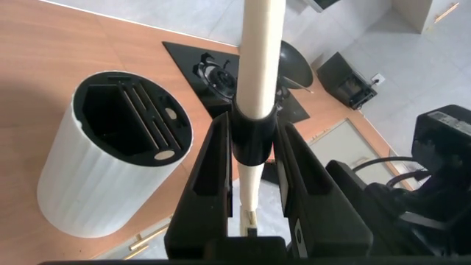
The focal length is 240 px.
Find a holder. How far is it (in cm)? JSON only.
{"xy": [110, 213], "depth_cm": 26.3}
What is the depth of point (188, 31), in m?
0.853
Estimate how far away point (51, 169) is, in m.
0.247
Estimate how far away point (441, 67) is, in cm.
144.5
